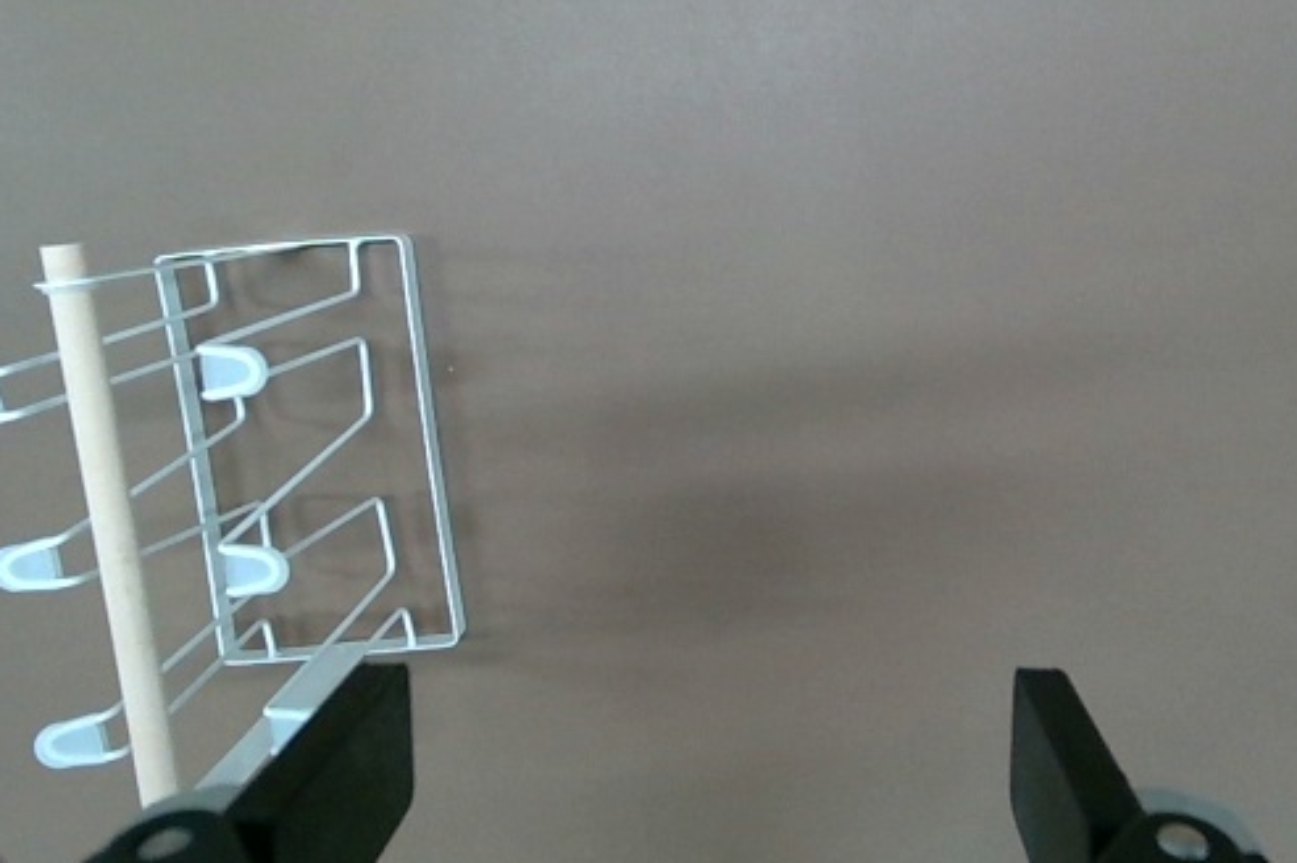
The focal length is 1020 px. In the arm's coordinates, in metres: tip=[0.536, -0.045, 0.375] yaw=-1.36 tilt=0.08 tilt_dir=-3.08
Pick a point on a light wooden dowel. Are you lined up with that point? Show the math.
Light wooden dowel: pixel (64, 261)
Going straight down, the gripper lands at: (771, 294)
Gap right in the image ≈ -0.250 m
Gap up in the image ≈ 0.046 m
Image right, in the arm's axes = (cos(yaw), sin(yaw)) = (cos(-1.36), sin(-1.36)) = (0.209, -0.978)
Image up, in the arm's axes = (-sin(yaw), cos(yaw)) = (0.978, 0.209)
Move = gap right * image right + gap up * image up = -0.250 * (0.209, -0.978) + 0.046 * (0.978, 0.209) = (-0.007, 0.254) m
Target = tip + move = (0.536, -0.045) + (-0.007, 0.254) = (0.529, 0.209) m
Length of the move = sqrt((-0.007)^2 + 0.254^2) = 0.254 m
Lined up (within 0.02 m)? 0.254 >= 0.02, so no
